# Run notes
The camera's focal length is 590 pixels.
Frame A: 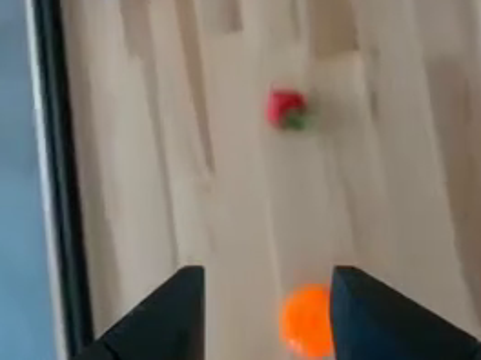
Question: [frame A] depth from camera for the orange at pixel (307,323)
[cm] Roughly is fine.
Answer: Depth: 43 cm.

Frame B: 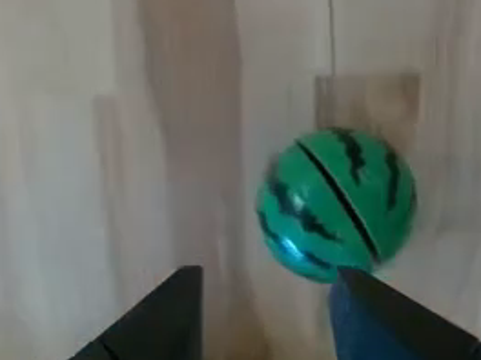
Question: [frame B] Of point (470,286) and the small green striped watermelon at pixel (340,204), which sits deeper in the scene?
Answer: The farther one is point (470,286).

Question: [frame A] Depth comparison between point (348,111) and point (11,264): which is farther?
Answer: That would be point (11,264).

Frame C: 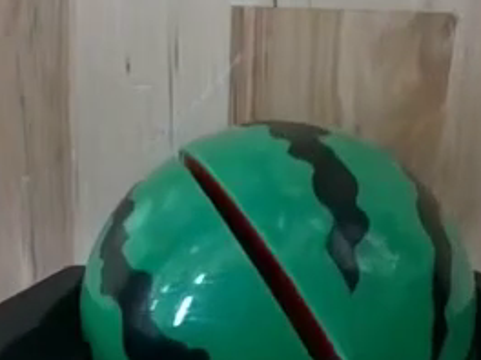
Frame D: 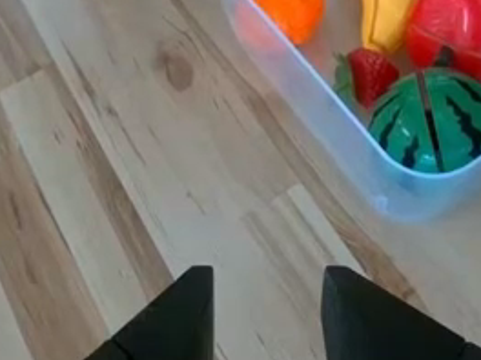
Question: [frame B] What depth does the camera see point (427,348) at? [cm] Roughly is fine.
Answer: It's 7 cm away.

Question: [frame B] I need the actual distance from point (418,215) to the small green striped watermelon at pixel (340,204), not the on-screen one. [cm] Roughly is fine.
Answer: The distance is about 7 cm.

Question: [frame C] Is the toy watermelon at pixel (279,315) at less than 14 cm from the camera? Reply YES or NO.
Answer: YES

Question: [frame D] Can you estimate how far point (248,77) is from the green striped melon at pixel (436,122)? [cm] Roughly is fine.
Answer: roughly 13 cm

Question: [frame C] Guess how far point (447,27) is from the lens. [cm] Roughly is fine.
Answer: 11 cm.

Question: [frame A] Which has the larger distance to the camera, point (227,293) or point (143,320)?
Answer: Point (227,293) is deeper.

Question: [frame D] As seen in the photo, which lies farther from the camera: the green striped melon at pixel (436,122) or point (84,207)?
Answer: Point (84,207) is further.

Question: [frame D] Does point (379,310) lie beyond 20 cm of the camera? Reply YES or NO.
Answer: NO

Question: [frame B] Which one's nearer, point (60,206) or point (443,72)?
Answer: I'd say point (443,72).

